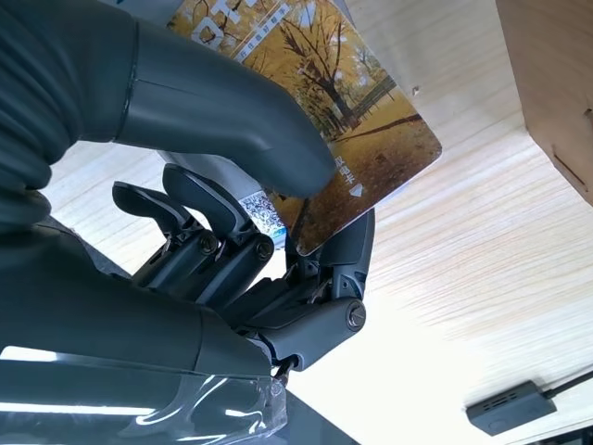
Camera-to-point column 148, row 171 range in metres? Digits only. Answer: 0.228
From where this photo was taken, how far away is point column 492, row 110 in metres? Digits only. Answer: 0.196
From the camera's viewpoint, is point column 140, row 230 closer in than point column 352, row 241? True or false? Answer: false
